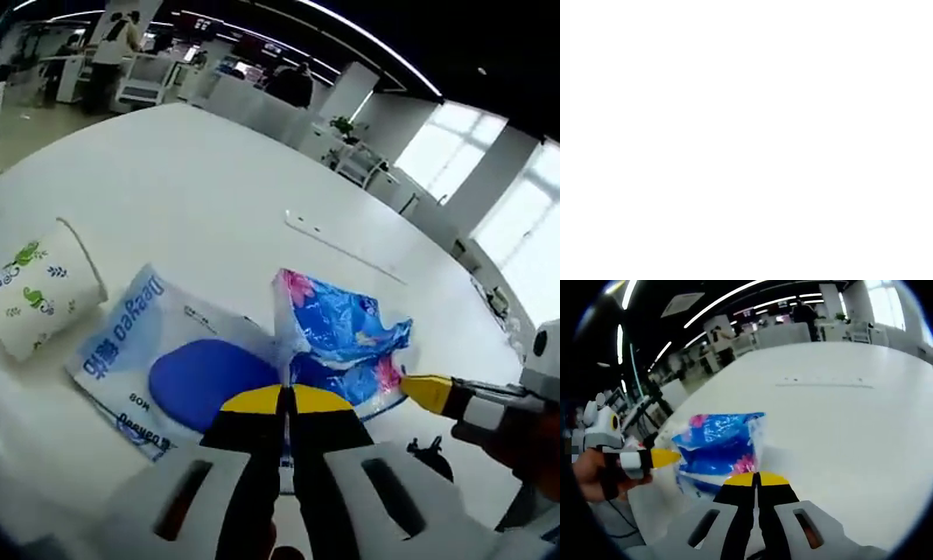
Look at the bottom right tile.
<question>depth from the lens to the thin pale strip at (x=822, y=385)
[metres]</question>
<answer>Close to 0.28 m.</answer>
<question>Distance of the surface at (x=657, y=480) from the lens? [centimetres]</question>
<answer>It's roughly 21 cm from the lens.</answer>
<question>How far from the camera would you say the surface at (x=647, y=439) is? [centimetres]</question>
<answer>Estimated at 35 cm.</answer>
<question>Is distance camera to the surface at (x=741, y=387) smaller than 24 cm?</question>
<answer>No</answer>
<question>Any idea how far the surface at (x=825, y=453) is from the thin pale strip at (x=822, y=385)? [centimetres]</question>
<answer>About 20 cm, straight-line.</answer>
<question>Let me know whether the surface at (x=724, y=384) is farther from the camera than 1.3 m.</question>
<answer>No</answer>
